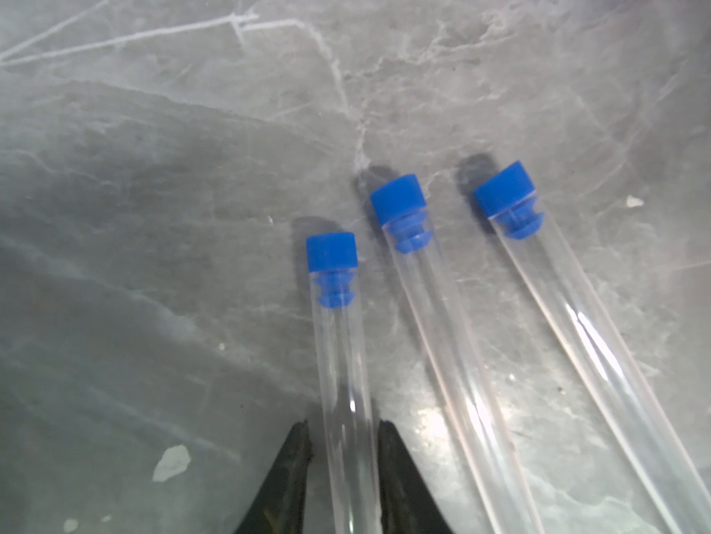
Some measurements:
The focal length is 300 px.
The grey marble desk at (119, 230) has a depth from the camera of 9 cm.
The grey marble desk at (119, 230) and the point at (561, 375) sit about 15 cm from each other.
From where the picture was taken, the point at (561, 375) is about 10 cm away.
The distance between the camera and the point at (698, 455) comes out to 10 cm.
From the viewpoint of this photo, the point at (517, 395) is 10 cm away.
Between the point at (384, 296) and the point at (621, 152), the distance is 9 cm.
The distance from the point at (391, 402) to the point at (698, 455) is 10 cm.
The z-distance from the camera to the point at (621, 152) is 10 cm.
